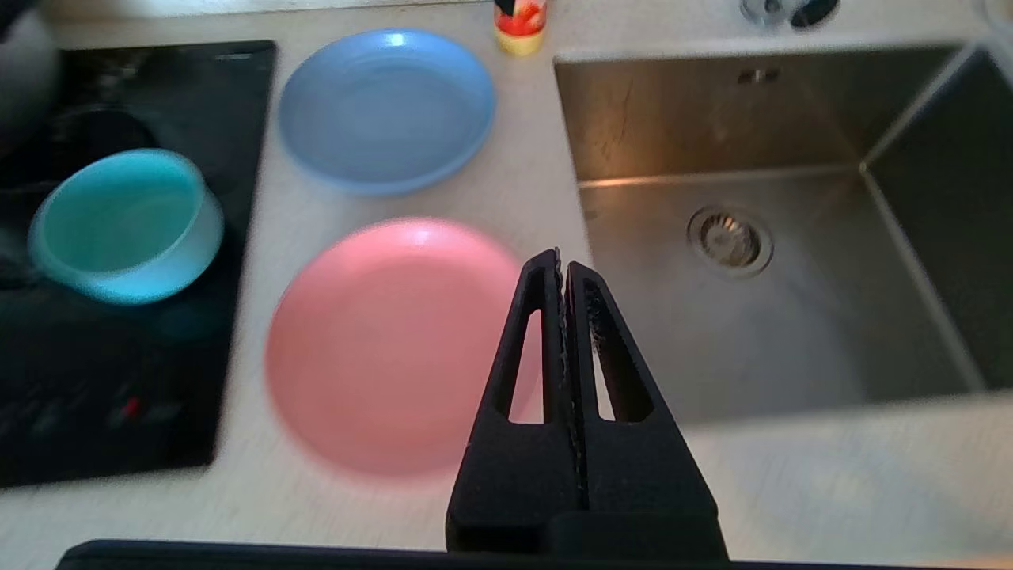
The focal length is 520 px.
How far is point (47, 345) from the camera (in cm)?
38.8
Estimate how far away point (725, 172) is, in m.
0.737
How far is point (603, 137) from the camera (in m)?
0.654
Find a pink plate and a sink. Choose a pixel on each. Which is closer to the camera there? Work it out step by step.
Pink plate: at (396, 349), depth ≈ 39.3 cm
Sink: at (910, 261), depth ≈ 68.4 cm
Depths: 39.3 < 68.4
Answer: pink plate
